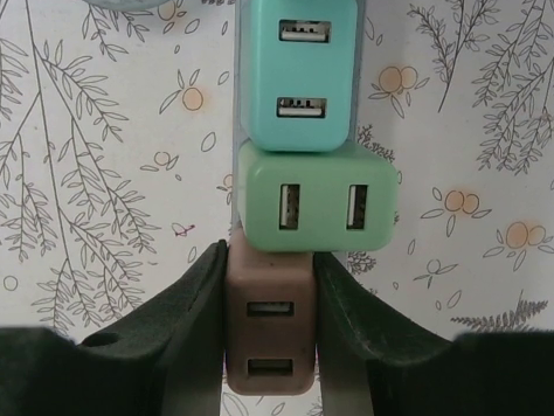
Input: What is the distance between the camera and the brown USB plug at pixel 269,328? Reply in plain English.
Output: The camera is separated from the brown USB plug at pixel 269,328 by 12.2 cm.
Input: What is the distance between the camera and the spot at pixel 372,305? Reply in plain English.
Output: The camera is separated from the spot at pixel 372,305 by 9.5 cm.
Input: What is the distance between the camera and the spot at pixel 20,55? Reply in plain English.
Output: The camera is separated from the spot at pixel 20,55 by 16.7 cm.
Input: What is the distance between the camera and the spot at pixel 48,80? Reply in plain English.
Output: The camera is separated from the spot at pixel 48,80 by 17.1 cm.
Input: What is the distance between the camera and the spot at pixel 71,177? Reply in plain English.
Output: The camera is separated from the spot at pixel 71,177 by 18.1 cm.
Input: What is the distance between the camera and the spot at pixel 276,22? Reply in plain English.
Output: The camera is separated from the spot at pixel 276,22 by 10.7 cm.
